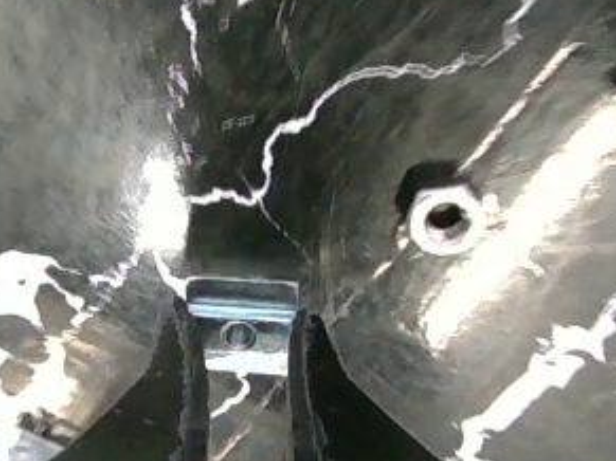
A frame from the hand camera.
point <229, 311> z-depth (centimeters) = 14.3
